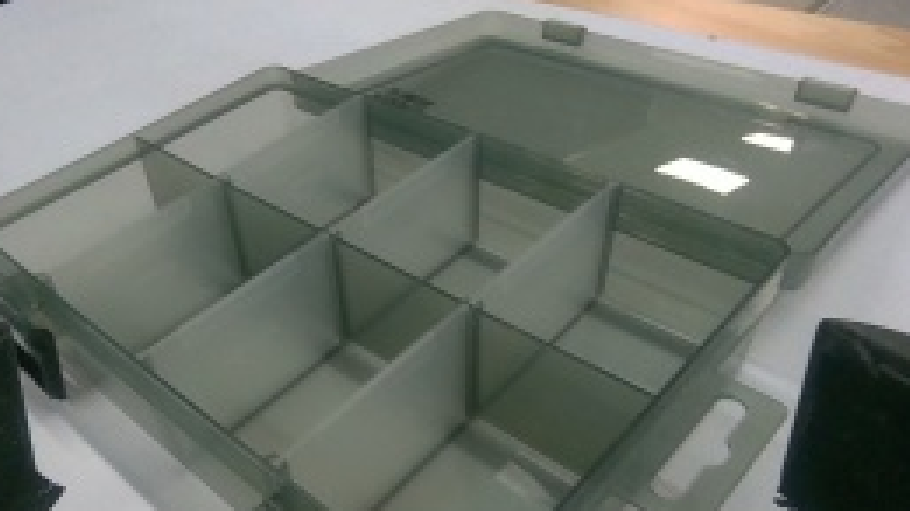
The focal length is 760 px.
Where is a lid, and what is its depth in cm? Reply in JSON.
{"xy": [771, 148], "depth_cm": 28.6}
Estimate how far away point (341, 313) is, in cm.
22.5
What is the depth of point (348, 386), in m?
0.221
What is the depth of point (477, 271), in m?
0.252
